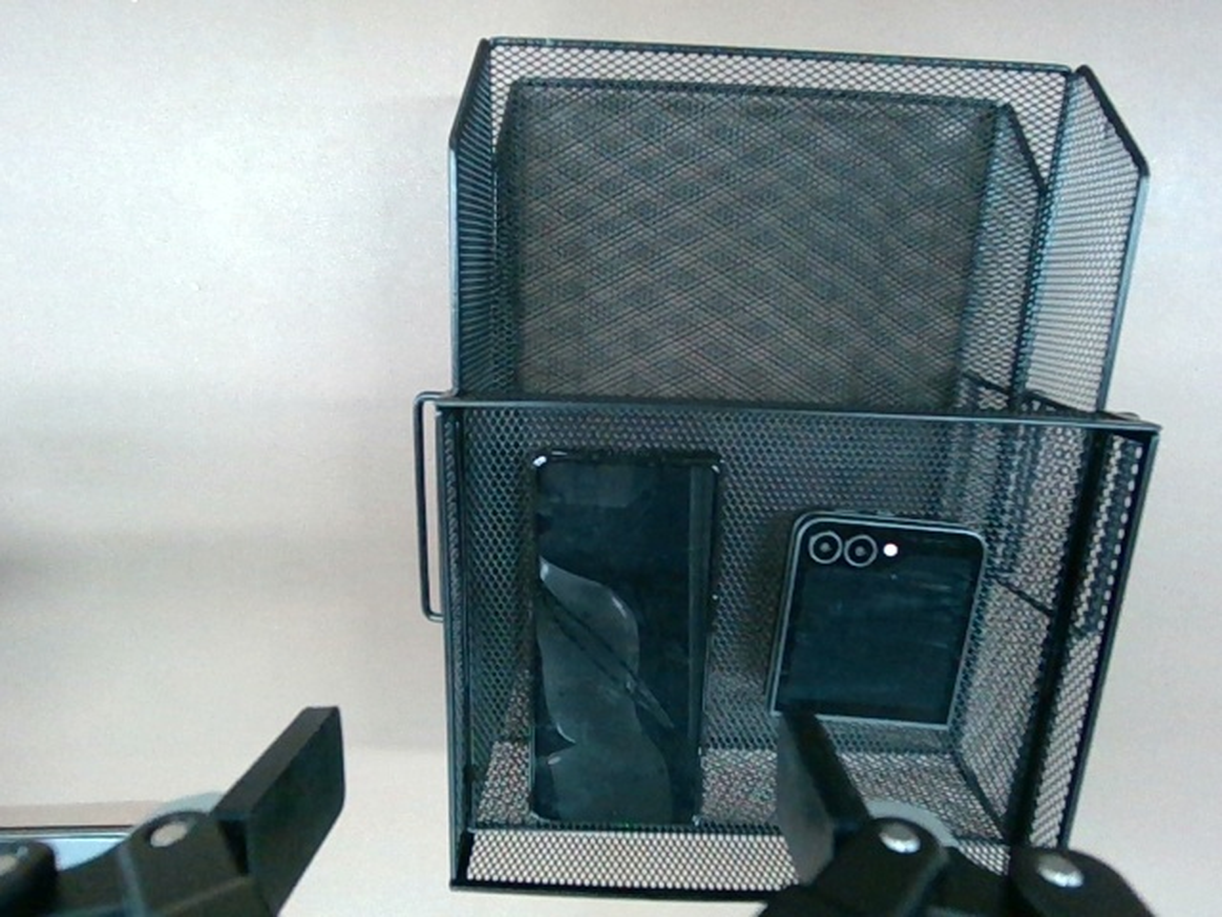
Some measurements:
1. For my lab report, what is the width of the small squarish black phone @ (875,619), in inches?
2.7 in, roughly.
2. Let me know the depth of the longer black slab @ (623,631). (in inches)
11.3 in from the camera.
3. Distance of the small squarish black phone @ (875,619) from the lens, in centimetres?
Its depth is about 27.9 cm.
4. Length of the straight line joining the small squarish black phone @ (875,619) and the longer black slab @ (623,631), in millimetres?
About 96 mm.
